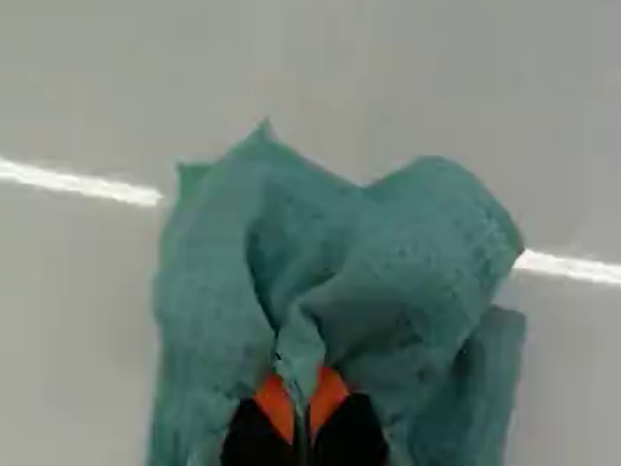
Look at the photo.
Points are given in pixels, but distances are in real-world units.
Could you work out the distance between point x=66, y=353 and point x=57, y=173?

The distance is about 10.7cm.

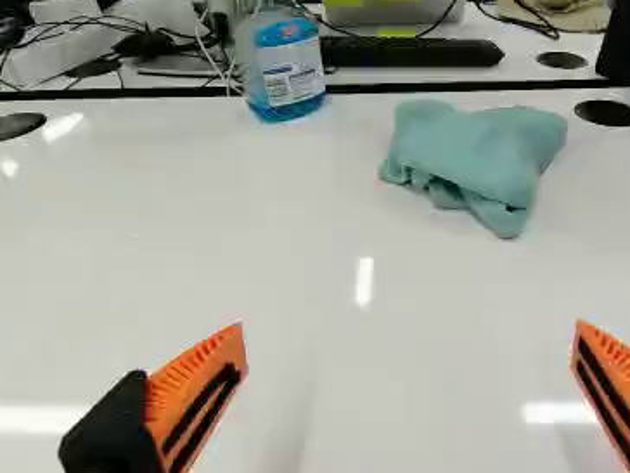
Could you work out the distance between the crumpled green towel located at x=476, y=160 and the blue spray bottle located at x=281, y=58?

The distance is about 30.4cm.

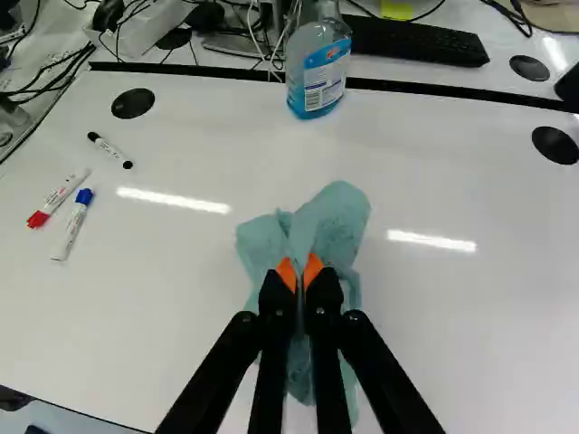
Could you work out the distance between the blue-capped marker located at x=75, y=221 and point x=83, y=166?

The distance is about 12.2cm.

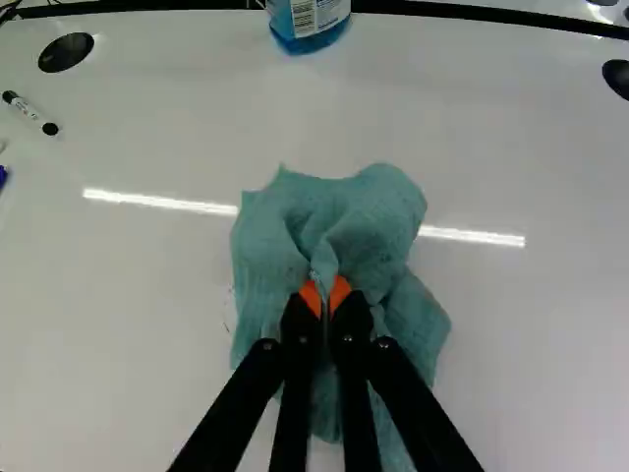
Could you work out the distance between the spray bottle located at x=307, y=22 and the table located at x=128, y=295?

The distance is about 36.9cm.

